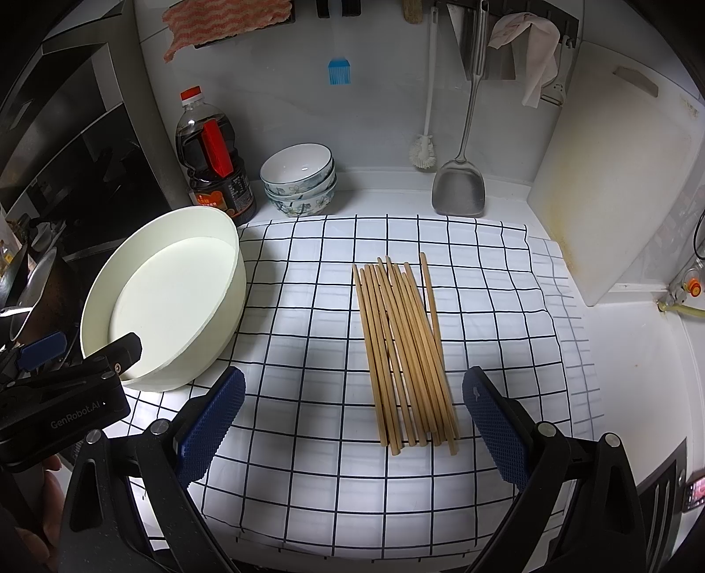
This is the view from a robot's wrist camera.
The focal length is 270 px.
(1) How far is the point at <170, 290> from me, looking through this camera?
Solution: 13.2 in, roughly.
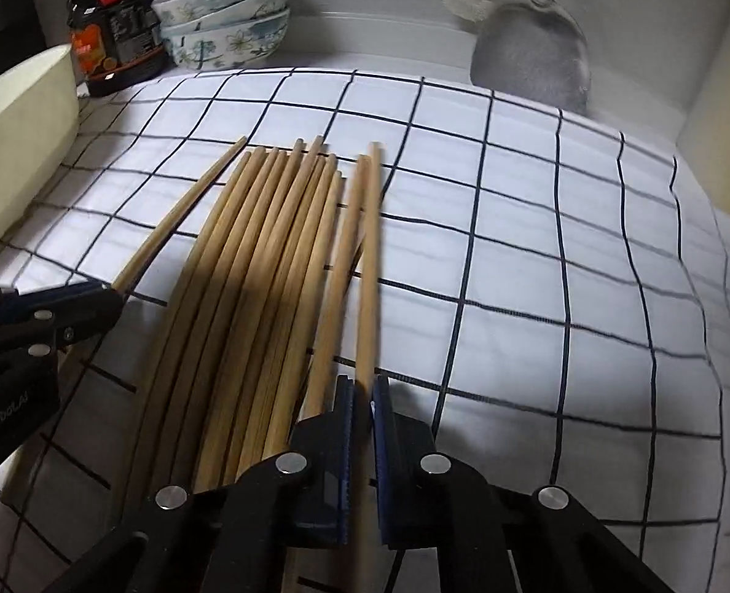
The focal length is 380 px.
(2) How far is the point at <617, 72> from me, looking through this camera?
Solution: 10.2 in, roughly.
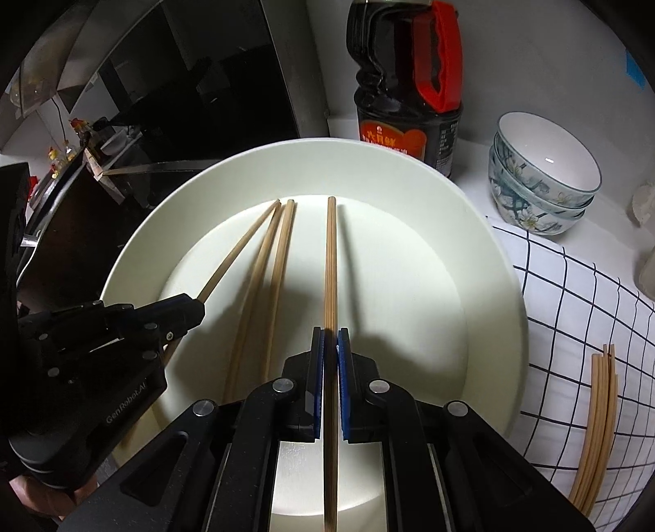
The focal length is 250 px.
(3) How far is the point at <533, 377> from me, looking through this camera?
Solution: 5.5 in, roughly.
